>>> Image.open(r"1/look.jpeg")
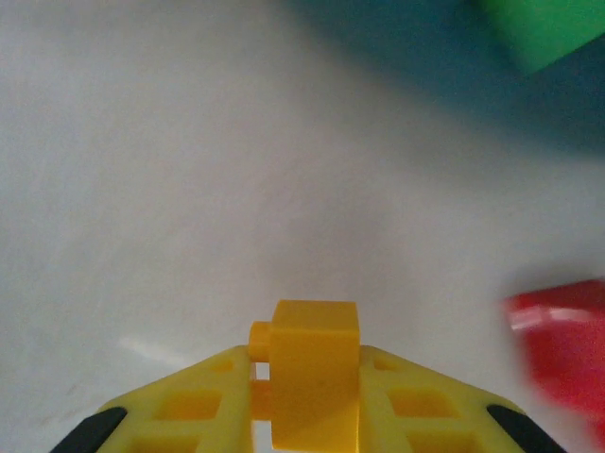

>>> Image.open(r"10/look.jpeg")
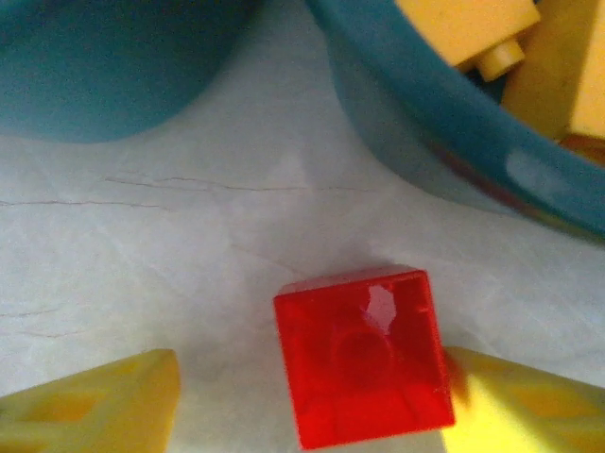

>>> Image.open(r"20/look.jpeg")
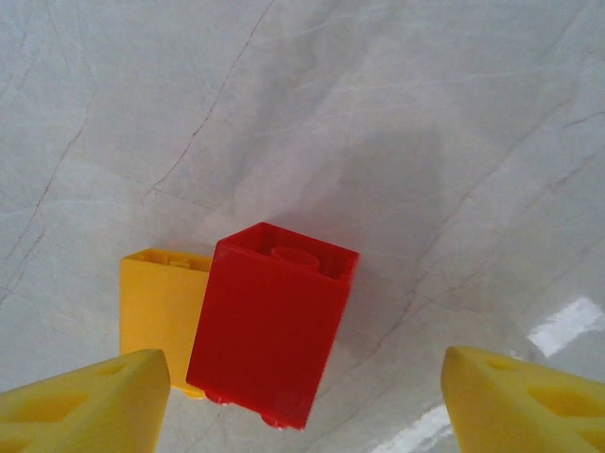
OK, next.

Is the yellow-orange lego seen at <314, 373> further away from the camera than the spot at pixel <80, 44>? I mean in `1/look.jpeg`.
Nope.
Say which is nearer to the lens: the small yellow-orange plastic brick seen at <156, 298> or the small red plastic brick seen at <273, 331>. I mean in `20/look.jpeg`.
The small red plastic brick.
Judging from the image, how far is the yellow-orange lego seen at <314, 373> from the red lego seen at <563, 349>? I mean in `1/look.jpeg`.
0.081 m.
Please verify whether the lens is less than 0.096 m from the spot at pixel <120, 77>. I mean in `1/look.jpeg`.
Nope.
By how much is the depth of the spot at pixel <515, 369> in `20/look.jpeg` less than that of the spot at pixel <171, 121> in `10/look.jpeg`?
0.025 m.
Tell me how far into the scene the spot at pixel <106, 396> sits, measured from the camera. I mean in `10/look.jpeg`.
0.068 m.
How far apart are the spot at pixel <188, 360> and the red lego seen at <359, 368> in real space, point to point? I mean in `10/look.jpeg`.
0.048 m.
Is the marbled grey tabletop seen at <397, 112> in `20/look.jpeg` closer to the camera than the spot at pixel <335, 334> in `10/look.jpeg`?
Nope.
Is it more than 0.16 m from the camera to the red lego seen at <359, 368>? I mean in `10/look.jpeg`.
Nope.
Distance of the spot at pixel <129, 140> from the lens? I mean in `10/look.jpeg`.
0.101 m.
